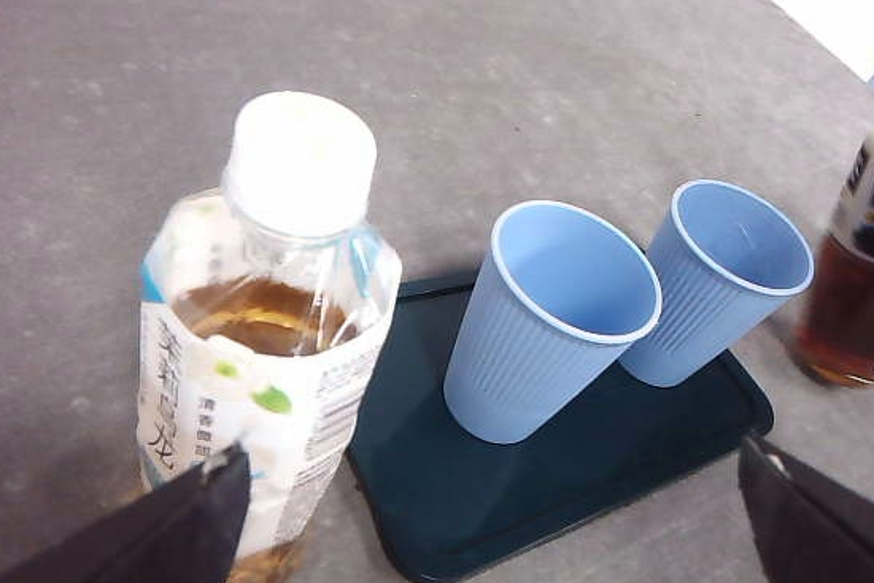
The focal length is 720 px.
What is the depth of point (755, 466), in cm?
11.4
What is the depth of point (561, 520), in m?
0.355
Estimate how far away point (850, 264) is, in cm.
43.0
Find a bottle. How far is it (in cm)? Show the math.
Position in the image: (270, 283)
Endpoints: (142, 310), (365, 385)
Apparent size = sqrt((365 - 142)^2 + (385 - 310)^2) = 235 px
Real size ≈ 5.9 cm
Distance = focal length * real size / apparent size = 720 * 5.9 / 235 = 18.1 cm
